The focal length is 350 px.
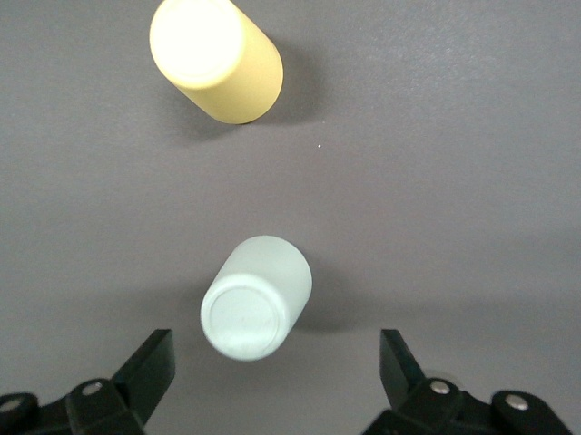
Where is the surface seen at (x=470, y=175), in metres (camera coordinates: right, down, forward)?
(0.139, -0.034, 0.273)

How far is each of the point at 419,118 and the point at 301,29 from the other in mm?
114

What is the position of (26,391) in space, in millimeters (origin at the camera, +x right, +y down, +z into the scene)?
(-251, 163, 329)

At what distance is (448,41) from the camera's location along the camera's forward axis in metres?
0.26

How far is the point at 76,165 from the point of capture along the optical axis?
0.977 ft

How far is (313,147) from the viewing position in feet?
0.92

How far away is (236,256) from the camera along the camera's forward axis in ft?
0.81

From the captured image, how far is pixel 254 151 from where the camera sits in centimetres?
28.5

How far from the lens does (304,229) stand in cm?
28.9

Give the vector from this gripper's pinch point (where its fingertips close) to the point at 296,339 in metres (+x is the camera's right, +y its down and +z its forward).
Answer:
(0.014, 0.044, 0.138)

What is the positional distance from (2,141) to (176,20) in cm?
22.0

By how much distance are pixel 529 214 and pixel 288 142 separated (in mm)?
198

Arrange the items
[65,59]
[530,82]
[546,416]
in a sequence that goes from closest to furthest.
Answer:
[546,416] < [530,82] < [65,59]

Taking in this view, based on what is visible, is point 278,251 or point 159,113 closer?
point 278,251

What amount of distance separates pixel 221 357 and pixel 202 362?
1.7 cm

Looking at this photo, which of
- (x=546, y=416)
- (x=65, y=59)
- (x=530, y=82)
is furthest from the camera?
(x=65, y=59)

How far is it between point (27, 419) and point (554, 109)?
34.5 centimetres

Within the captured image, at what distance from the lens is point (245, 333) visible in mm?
209

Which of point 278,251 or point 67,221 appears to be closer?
point 278,251

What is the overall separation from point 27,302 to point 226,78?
282 millimetres

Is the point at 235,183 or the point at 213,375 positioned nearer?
the point at 235,183

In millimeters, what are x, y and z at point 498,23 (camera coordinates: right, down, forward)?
(153, -145, 258)

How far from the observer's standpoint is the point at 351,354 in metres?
0.30

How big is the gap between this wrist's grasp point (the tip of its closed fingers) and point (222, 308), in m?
0.05

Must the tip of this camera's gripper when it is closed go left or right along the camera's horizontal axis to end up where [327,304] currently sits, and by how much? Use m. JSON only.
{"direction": "right", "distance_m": 0.040}

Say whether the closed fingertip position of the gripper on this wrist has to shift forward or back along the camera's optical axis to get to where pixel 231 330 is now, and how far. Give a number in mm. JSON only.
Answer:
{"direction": "forward", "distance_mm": 45}

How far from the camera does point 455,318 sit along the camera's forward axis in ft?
0.94
